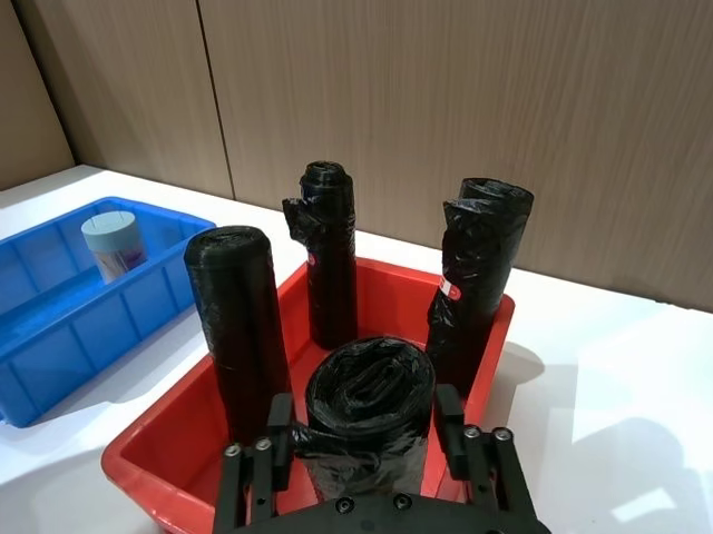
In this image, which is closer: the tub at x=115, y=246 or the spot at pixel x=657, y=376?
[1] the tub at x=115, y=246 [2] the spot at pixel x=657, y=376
2
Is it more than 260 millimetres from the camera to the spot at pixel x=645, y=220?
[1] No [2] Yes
2
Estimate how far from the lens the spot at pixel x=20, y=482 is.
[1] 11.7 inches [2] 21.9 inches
1
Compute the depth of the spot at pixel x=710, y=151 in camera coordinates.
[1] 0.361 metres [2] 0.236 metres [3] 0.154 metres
1
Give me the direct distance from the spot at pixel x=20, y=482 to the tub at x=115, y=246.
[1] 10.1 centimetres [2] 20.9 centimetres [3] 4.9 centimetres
2
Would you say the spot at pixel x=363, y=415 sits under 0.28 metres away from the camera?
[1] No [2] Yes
2
